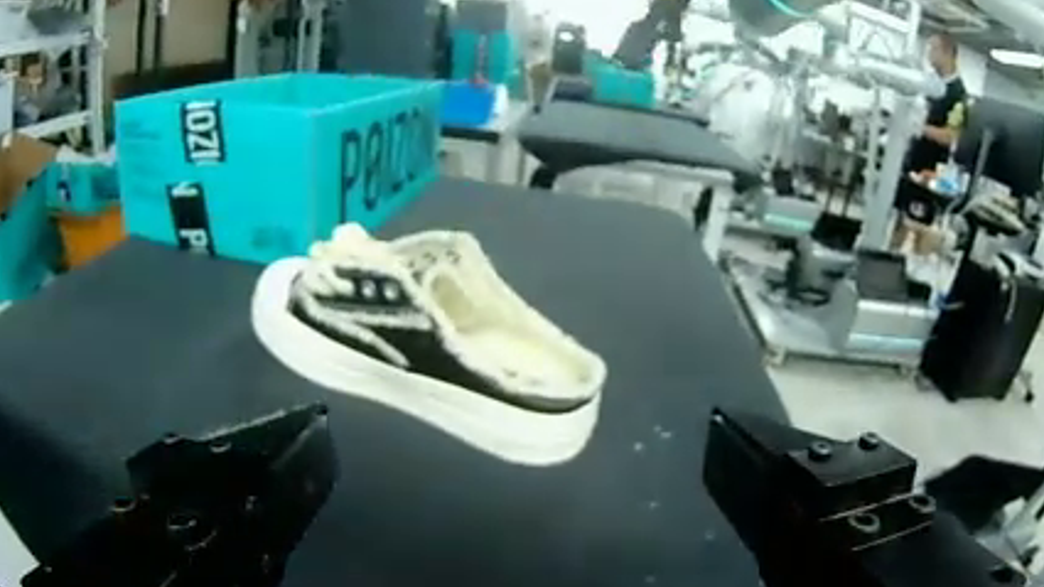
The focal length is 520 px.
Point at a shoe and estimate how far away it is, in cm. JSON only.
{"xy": [409, 325], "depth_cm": 27.6}
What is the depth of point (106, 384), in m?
0.26
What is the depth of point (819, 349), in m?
1.74
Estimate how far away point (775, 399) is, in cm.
35.6
